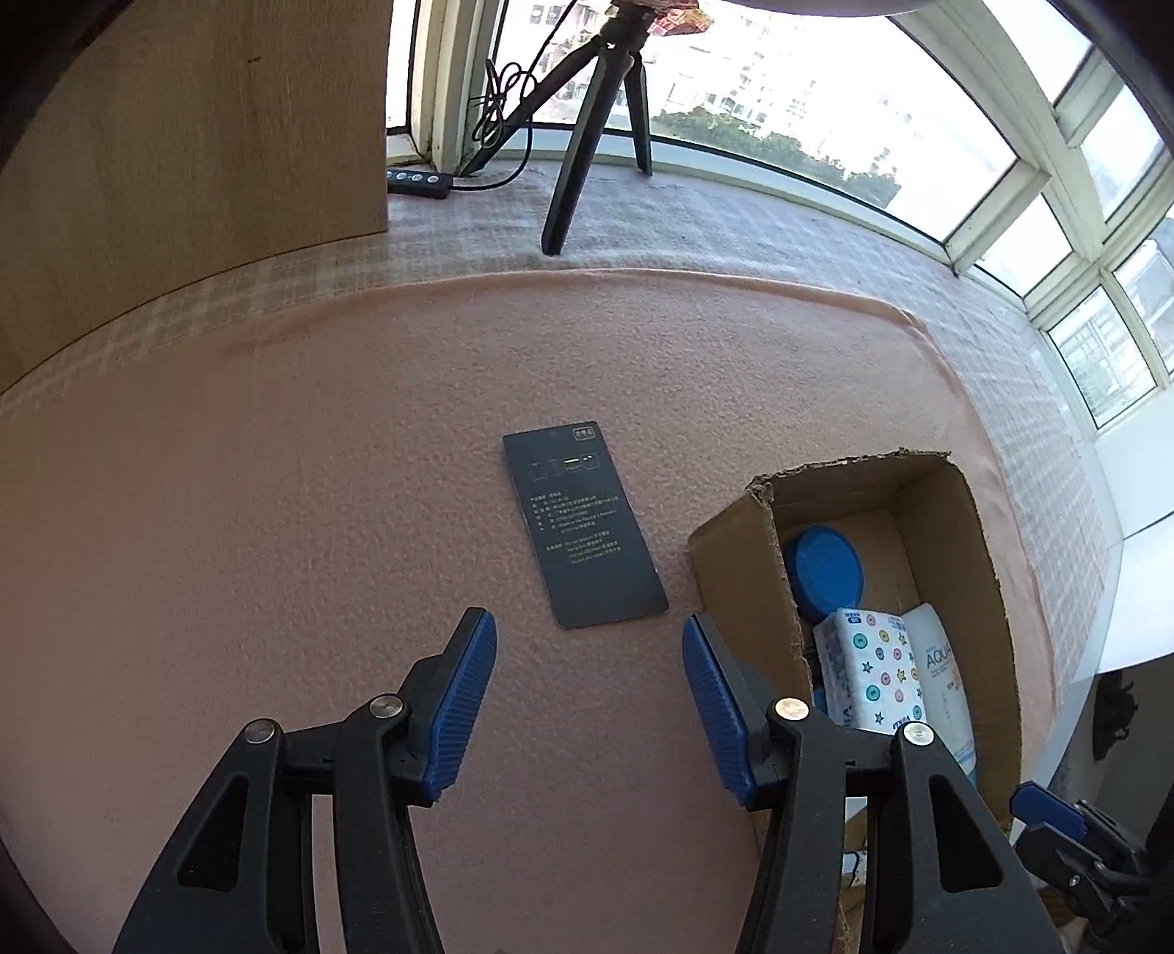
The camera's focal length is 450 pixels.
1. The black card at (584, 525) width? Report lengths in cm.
Approx. 5.0 centimetres.
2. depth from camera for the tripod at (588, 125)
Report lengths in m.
Approx. 0.219 metres.
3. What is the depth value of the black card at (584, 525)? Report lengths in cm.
Approx. 20.5 centimetres.
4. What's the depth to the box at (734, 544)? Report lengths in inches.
Approx. 6.7 inches.
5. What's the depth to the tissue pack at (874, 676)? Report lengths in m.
Approx. 0.159 metres.
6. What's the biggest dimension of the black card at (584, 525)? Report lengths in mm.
Approx. 97 millimetres.
